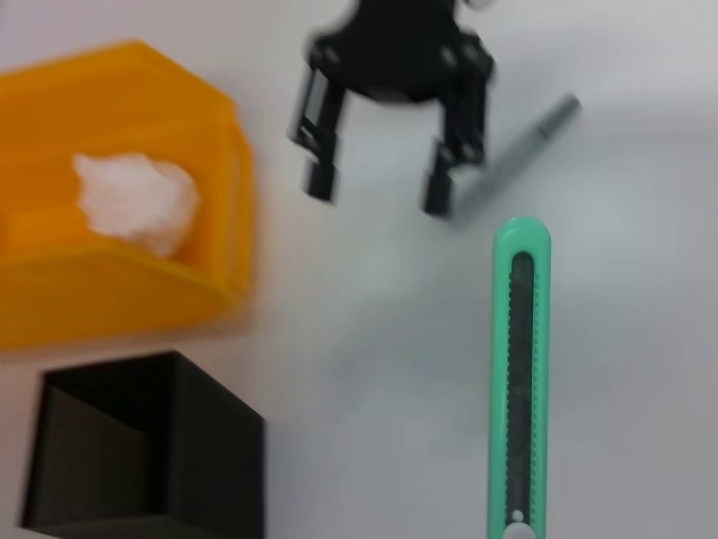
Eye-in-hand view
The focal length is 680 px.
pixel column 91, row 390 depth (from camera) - 13 inches
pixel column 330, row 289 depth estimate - 17 inches
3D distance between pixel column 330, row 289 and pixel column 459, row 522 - 6 inches
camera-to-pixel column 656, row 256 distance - 15 inches
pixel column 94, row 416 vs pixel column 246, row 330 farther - pixel column 246, row 330
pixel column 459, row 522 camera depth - 14 inches
